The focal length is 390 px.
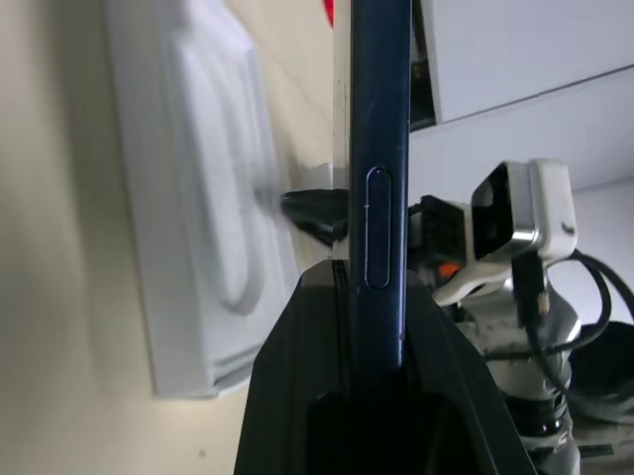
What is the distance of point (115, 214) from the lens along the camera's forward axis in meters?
0.134

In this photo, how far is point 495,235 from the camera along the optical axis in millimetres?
190

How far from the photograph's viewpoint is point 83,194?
12.4cm

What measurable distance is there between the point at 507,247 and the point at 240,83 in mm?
185

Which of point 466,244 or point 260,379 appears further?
point 466,244

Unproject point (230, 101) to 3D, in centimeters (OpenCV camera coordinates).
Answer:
(-5.3, -8.4, 23.1)

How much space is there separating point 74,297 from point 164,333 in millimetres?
37

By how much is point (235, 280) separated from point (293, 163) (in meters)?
0.154

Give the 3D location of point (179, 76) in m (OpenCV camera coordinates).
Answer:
(-0.065, -0.078, 0.181)

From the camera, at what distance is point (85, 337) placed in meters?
0.113

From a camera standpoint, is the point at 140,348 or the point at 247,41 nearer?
the point at 140,348

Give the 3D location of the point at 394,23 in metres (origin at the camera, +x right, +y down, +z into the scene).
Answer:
(0.012, -0.036, 0.063)

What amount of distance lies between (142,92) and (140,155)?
0.096 ft

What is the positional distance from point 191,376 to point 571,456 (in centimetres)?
32.8

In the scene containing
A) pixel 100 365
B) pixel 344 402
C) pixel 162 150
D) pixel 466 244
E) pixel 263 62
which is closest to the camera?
pixel 344 402

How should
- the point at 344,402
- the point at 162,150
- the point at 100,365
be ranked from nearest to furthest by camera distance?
the point at 344,402 → the point at 100,365 → the point at 162,150

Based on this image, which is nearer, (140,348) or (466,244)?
(140,348)

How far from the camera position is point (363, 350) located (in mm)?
61

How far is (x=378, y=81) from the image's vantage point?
0.208ft

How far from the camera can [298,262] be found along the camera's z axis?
26.5 centimetres

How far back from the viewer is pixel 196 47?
20.3 centimetres

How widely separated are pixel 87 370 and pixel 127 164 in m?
0.074

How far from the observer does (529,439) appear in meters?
0.302
